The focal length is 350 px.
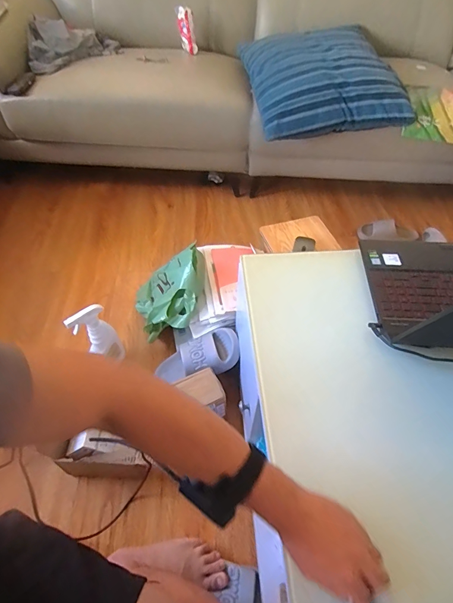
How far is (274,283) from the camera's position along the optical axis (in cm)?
74.9

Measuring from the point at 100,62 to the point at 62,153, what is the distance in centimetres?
36.2

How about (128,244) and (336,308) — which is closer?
(336,308)

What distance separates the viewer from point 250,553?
0.720m

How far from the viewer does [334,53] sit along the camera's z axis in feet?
3.741

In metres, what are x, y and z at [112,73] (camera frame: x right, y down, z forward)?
(-0.408, -0.813, 1.266)

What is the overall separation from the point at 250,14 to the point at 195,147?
1.966 ft

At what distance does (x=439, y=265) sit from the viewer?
0.693 meters

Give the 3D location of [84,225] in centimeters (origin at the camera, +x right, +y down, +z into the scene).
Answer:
(-53.3, -28.5, 132.6)

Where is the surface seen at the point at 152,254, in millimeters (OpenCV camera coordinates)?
(-267, -170, 1280)

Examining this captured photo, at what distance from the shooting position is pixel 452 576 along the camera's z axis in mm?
485

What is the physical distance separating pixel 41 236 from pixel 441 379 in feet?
4.365

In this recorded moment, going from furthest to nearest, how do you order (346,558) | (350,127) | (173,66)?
(173,66), (350,127), (346,558)

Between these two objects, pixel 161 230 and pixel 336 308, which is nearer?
pixel 336 308

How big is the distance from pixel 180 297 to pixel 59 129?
0.861m

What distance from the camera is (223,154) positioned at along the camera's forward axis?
4.531 feet

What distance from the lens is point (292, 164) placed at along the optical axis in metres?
1.314

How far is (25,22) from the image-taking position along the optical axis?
124.8 cm

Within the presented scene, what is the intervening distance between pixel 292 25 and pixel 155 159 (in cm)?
81.1

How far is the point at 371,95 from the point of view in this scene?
3.454 feet

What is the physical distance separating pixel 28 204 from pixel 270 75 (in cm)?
101.3

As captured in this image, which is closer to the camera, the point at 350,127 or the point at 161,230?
the point at 350,127

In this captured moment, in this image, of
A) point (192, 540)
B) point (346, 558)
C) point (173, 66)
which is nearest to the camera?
point (346, 558)
